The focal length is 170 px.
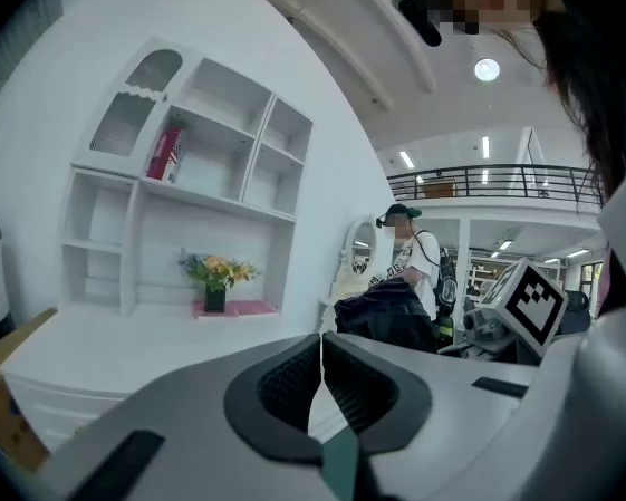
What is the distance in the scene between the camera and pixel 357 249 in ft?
5.611

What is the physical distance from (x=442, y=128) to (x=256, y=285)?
240.44 inches

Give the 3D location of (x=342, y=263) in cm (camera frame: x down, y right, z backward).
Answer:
(12.2, 26.4, -151.2)

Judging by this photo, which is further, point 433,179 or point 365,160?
point 433,179

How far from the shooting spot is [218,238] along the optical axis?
0.826 metres

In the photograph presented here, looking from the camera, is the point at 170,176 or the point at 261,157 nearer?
the point at 170,176

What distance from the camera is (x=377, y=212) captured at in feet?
6.439

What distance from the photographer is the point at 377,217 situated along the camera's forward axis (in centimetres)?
196.0

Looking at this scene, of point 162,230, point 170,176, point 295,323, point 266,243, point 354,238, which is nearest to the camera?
point 170,176

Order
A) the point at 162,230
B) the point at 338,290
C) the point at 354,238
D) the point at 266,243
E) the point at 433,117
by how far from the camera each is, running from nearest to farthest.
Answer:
the point at 162,230
the point at 266,243
the point at 338,290
the point at 354,238
the point at 433,117

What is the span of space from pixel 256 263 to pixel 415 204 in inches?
165.61

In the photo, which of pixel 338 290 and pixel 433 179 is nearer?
pixel 338 290

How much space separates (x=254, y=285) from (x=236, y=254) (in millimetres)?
216

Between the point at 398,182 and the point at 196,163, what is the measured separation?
4.942m

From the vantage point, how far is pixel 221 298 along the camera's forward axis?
70.0cm

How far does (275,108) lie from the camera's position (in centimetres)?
77.2

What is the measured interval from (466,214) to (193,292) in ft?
15.299

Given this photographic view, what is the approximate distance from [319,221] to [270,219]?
0.516 m

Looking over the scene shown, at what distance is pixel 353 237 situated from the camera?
5.080 ft

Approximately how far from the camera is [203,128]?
0.584m

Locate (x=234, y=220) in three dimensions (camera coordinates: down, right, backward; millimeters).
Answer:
(-168, -431, -878)

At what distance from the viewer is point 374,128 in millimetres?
4548

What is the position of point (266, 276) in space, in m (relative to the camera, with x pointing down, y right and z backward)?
(0.157, -0.289, -1.008)
